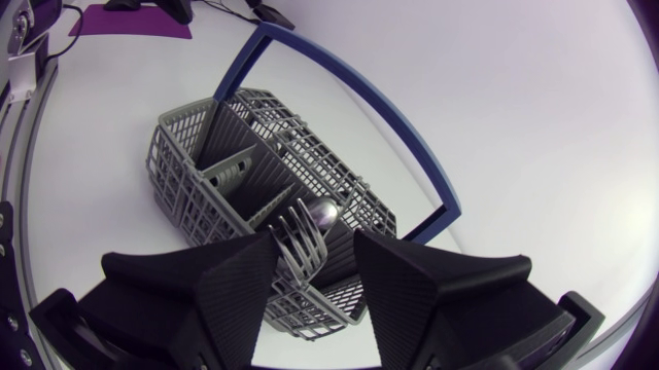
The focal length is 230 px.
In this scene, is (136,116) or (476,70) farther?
(476,70)

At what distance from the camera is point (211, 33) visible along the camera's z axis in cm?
54.1

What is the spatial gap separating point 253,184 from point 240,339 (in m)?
0.16

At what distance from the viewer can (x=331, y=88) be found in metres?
0.78

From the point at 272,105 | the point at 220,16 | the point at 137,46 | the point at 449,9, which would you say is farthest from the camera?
the point at 220,16

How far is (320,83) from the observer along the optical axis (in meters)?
0.75

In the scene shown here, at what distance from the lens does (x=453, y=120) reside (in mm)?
627

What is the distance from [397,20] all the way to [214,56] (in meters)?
0.63

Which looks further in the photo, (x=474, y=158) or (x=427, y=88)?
(x=427, y=88)

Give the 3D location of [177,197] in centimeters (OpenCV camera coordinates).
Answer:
(-12.1, 2.1, 17.3)

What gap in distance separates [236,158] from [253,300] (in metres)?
0.13

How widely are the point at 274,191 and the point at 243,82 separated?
0.36 metres

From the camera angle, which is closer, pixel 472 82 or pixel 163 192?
pixel 163 192

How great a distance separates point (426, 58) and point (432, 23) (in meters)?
0.14

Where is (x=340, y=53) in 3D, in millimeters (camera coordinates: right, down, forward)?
(81, -478, 849)

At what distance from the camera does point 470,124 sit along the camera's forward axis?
1.952ft

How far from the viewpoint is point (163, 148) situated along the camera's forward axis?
157 mm

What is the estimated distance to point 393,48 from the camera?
0.71 m

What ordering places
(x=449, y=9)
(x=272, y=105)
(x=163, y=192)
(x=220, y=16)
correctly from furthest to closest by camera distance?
(x=220, y=16) > (x=449, y=9) > (x=272, y=105) > (x=163, y=192)

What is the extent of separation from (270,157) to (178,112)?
9.2cm

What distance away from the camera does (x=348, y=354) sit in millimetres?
232

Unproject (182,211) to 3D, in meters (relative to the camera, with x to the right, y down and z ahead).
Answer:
(-0.122, 0.034, 0.180)

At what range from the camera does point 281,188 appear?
208mm
